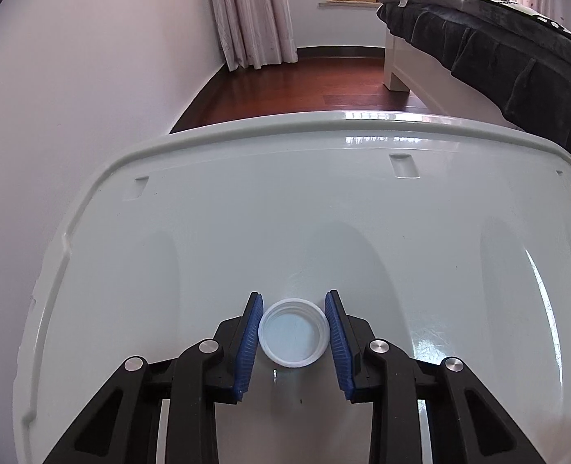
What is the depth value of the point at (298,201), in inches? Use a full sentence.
The camera sees the point at (298,201) at a depth of 6.5 in.

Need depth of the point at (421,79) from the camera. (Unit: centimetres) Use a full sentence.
The point at (421,79) is at a depth of 71.4 cm.

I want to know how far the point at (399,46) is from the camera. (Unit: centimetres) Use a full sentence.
The distance from the camera to the point at (399,46) is 79.0 cm.

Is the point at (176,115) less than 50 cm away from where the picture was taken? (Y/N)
N

